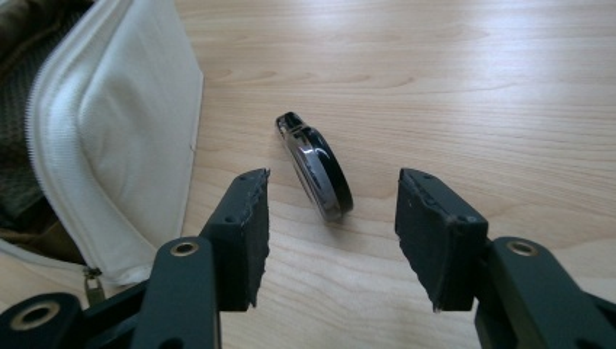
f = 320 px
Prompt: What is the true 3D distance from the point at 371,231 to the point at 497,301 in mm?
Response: 100

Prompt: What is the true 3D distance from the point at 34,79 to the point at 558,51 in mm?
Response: 336

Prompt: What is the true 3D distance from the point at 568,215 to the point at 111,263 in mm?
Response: 218

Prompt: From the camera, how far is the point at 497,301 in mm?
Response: 65

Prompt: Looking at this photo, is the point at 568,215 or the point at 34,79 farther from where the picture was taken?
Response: point at 34,79

